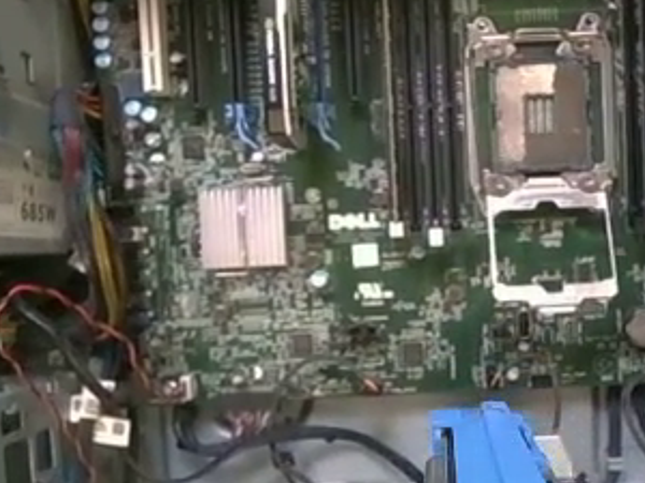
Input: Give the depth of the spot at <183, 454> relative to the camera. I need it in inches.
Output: 18.6
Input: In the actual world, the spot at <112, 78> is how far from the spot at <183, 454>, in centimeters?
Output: 20.4
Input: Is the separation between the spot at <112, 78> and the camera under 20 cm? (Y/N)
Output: N
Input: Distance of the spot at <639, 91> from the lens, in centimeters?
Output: 43.8
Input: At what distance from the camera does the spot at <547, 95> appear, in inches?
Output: 17.4
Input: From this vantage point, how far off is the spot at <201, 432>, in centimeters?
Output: 47.0
